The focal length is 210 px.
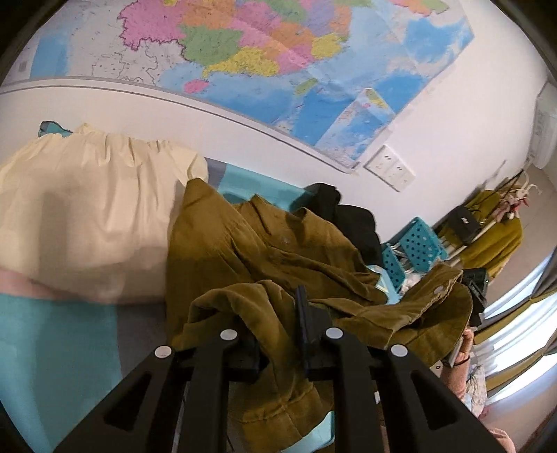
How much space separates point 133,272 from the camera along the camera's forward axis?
190 mm

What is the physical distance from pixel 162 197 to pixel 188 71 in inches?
8.50

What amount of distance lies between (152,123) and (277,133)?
0.248 meters

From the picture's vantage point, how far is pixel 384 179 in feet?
1.981

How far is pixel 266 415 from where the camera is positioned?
2.94 inches

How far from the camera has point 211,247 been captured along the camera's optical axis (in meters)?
0.225

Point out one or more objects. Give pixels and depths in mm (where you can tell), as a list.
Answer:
- cream pillow (87, 216)
- black garment (348, 216): 549 mm
- olive corduroy shirt (265, 251)
- map (279, 52)

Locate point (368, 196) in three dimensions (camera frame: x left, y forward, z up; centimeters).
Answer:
(-29.6, 65.6, 14.3)

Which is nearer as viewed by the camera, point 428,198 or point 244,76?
point 244,76

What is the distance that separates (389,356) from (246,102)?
405mm

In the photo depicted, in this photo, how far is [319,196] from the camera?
535 millimetres

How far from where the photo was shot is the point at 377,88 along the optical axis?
336 mm

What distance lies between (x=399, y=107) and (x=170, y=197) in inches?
20.81

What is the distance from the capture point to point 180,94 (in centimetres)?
27.1

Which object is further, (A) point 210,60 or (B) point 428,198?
(B) point 428,198

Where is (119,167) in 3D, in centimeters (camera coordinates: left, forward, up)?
(22.0, 22.3, 9.9)

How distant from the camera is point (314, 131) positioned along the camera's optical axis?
0.413m

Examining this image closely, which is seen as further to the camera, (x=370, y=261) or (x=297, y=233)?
(x=370, y=261)
